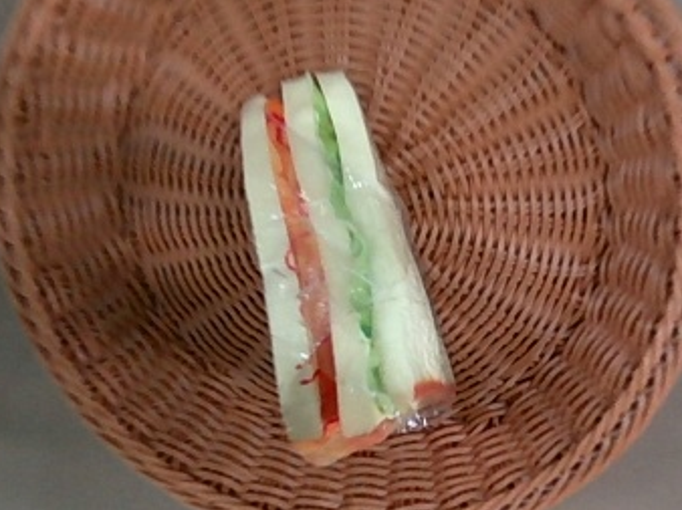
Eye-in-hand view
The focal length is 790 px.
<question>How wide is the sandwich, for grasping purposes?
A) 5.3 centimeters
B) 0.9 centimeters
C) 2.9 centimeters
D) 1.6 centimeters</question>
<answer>A</answer>
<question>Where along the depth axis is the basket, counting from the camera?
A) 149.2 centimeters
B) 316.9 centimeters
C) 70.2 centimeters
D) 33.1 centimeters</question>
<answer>D</answer>
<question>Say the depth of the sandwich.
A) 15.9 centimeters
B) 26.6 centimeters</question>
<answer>B</answer>
